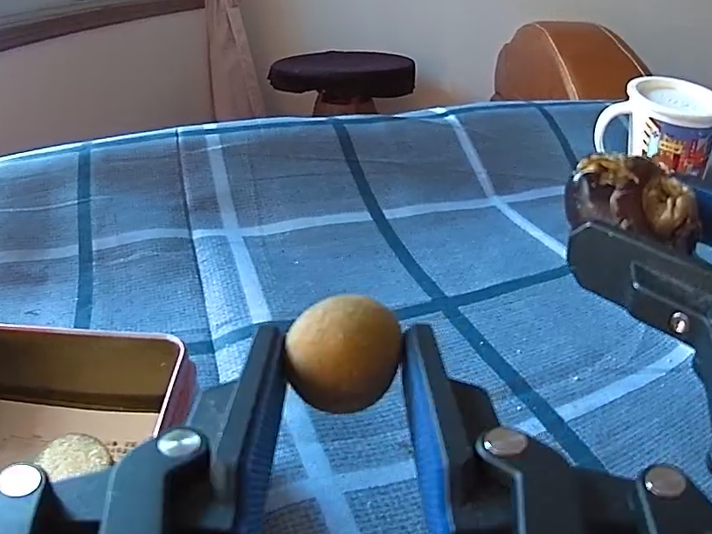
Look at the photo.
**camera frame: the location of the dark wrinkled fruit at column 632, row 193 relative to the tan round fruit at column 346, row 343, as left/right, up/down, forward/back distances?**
7.5 centimetres right; 3.1 centimetres up; 1.8 centimetres forward

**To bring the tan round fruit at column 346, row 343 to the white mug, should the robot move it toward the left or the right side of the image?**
right

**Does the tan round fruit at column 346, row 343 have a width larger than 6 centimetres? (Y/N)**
N

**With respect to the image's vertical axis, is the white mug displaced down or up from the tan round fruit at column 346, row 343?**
up

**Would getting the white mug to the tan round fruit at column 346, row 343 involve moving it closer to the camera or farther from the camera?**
closer

